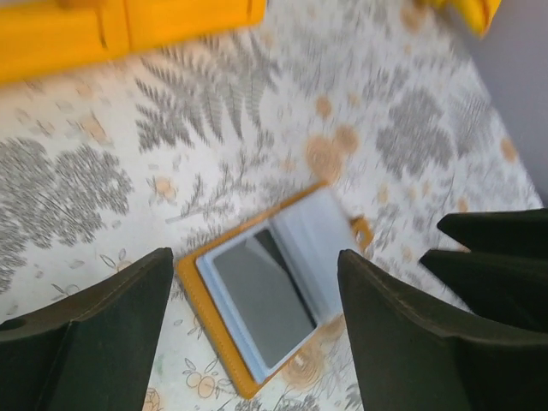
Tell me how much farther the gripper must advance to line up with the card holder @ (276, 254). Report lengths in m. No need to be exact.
0.07
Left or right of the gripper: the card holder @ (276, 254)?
right
